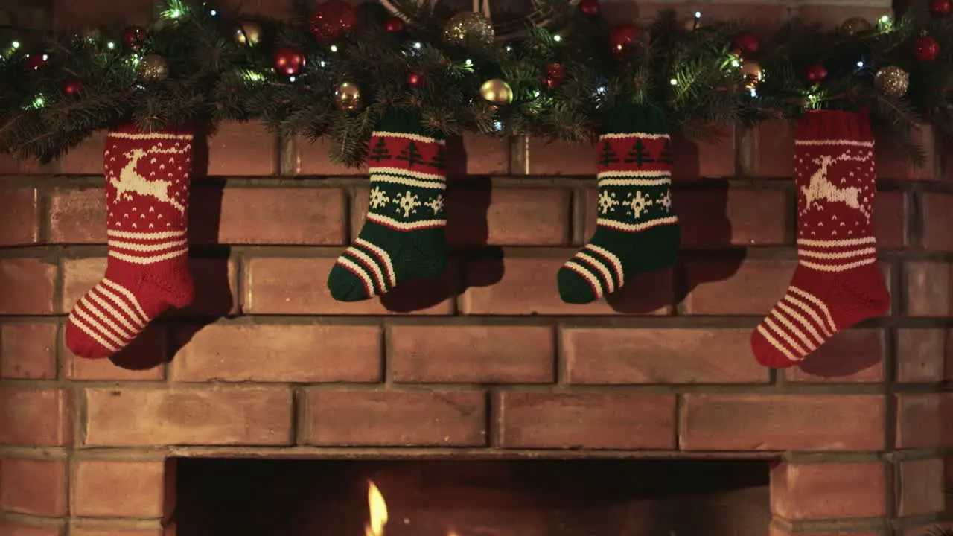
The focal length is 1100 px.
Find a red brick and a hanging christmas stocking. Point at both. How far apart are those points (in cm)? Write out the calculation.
Red brick: pixel (544, 294), depth ~ 131.5 cm
Hanging christmas stocking: pixel (827, 240), depth ~ 127.1 cm
Offset in the image plane ~ 32.9 cm
Depth offset = 131.5 - 127.1 = 4.4 cm
Straight-line distance = sqrt(offset in the image plane**2 + depth offset**2) = sqrt(32.9**2 + 4.4**2) = 33.2 cm
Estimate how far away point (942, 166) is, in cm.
134.4
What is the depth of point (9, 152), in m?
1.304
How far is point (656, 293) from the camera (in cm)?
132.1
